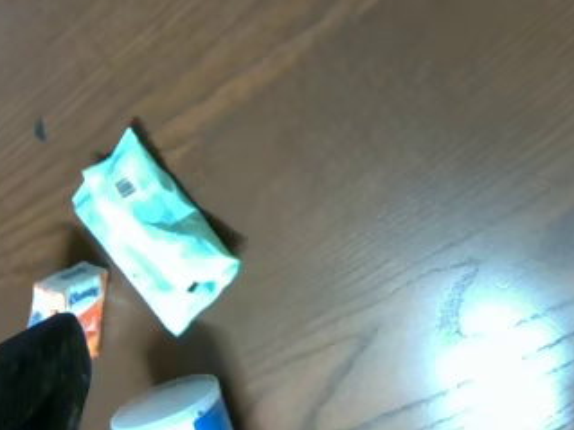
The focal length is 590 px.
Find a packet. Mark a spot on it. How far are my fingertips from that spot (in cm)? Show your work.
Where the fingertips would meet: pixel (371, 363), depth ~ 9.5 cm
Packet: pixel (152, 231), depth ~ 41.0 cm
Forward = object depth - fingertip depth = 41.0 - 9.5 = 31.5 cm
Right of the fingertips ~ -15.5 cm
Down from the fingertips ~ 2.3 cm
Straight-line distance = sqrt(forward**2 + right**2 + down**2) = sqrt(31.5**2 + (-15.5)**2 + 2.3**2) = 35.2 cm
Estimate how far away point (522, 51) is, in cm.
36.3
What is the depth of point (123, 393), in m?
0.464
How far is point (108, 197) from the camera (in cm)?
42.0
